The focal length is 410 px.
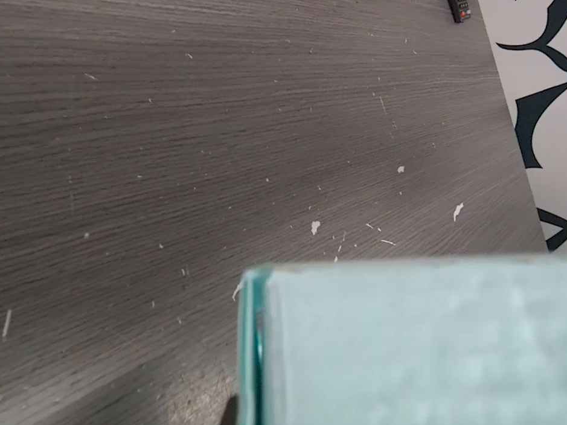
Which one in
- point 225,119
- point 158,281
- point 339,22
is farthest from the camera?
point 339,22

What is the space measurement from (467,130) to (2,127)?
497 millimetres

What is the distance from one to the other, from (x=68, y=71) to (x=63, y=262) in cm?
8.1

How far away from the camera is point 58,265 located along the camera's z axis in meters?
0.162

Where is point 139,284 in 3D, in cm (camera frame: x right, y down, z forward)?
(-6.7, 3.1, 18.5)

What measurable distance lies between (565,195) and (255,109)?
2.107ft

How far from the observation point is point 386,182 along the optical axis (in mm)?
355

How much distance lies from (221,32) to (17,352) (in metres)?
0.194

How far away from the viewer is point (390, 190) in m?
0.358

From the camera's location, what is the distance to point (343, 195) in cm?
30.9

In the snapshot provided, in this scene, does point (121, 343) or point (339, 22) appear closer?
point (121, 343)

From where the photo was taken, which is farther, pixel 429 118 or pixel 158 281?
pixel 429 118

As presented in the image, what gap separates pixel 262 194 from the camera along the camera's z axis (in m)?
0.250

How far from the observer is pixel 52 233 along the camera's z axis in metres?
0.162

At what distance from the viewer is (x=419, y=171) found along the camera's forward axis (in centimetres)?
40.2

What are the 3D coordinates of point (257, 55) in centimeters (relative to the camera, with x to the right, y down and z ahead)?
(-1.8, -9.9, 26.7)

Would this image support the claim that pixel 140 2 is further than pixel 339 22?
No

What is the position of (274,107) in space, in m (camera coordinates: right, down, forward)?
(-0.007, -0.067, 0.271)

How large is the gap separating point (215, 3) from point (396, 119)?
0.683 ft

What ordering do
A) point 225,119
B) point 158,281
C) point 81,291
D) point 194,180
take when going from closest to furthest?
point 81,291 → point 158,281 → point 194,180 → point 225,119

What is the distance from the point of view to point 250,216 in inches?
9.44

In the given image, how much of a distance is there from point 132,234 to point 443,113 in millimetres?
395

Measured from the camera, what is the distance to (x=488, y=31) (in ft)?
2.336
